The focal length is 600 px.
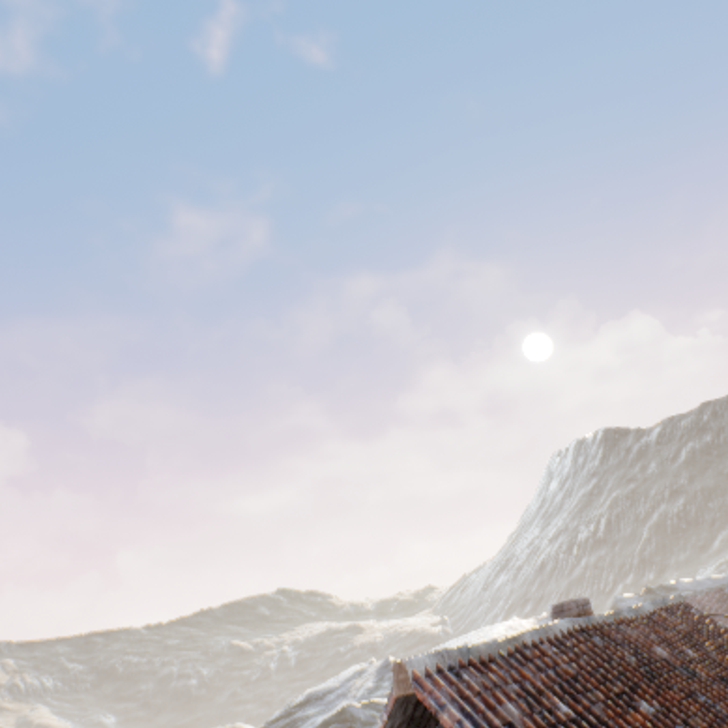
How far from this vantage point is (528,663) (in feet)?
23.1

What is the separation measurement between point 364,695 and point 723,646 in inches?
1338

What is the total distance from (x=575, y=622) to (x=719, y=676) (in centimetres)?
238

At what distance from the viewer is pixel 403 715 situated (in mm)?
6464

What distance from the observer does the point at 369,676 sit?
4155cm

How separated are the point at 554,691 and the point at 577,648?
4.51ft

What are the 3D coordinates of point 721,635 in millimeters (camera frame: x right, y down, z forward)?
(6449, 4869, 9938)

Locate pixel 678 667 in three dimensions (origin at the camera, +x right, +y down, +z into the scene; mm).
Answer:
(4617, 4415, 8161)

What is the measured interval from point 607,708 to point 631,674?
3.79 ft

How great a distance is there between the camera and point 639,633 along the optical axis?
8971 mm

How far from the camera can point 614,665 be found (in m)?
7.62

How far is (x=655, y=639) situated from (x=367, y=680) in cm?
3654

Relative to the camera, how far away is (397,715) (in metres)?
6.40

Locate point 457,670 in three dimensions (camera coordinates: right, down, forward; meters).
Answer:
(1.08, 3.35, 6.46)

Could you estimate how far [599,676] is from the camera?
23.7ft

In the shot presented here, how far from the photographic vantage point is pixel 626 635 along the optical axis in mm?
8652

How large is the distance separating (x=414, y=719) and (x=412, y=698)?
0.36 metres

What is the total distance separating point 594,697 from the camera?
683cm
